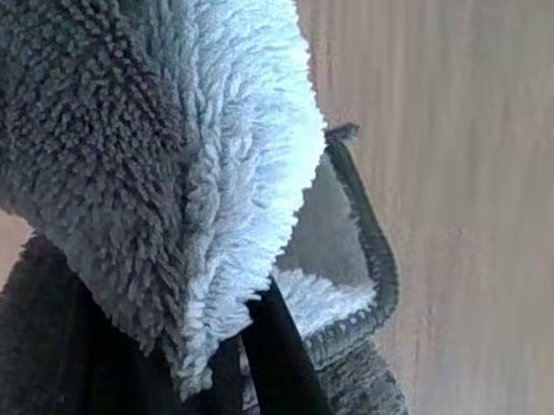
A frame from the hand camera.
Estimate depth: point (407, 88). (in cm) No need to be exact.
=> 32 centimetres
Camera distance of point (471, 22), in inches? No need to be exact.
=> 12 inches
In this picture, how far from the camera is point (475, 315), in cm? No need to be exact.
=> 38 centimetres
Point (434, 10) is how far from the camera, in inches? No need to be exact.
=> 12 inches
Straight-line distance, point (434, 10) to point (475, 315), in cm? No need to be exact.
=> 14 centimetres
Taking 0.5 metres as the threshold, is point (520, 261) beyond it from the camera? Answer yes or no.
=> no
